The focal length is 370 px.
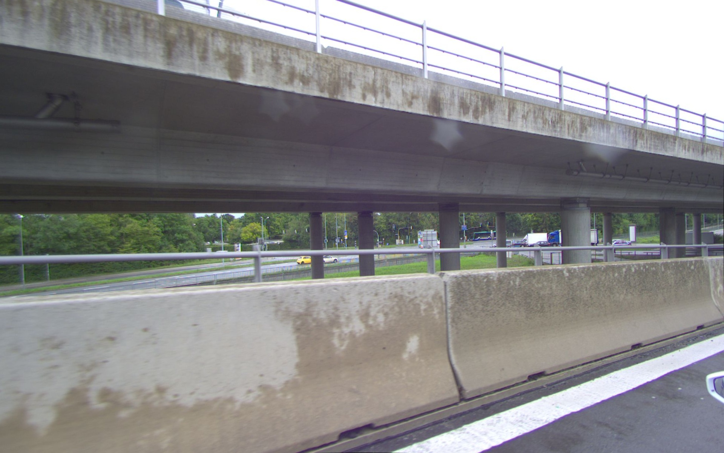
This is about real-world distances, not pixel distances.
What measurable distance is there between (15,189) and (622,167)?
2325cm

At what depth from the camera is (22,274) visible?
208 ft

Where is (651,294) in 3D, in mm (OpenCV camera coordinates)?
(4054, 889, 5253)

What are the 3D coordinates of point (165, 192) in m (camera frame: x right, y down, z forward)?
(-7.79, -1.38, 14.52)

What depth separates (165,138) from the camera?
7.83 m

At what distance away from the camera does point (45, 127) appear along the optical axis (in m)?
5.85

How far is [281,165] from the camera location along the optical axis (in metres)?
9.27

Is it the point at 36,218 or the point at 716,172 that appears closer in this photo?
the point at 716,172

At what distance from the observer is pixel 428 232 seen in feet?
253

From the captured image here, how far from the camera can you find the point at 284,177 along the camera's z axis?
31.0 ft

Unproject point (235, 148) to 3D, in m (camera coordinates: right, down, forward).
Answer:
(-3.00, -1.80, 8.64)

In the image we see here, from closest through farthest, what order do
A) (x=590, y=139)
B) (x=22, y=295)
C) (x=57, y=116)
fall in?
(x=57, y=116)
(x=590, y=139)
(x=22, y=295)

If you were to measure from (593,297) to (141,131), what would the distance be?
8402 mm

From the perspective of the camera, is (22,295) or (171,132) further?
(22,295)

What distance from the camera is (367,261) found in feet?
94.2

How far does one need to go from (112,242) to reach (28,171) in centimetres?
7916

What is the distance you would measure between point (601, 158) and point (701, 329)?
381 inches

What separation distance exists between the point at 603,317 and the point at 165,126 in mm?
8433

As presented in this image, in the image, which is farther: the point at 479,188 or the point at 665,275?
the point at 479,188

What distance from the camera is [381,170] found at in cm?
1086

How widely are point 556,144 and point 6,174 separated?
13.2 m

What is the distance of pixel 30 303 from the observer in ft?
137

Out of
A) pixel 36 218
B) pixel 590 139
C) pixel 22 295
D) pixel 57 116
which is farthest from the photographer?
pixel 36 218
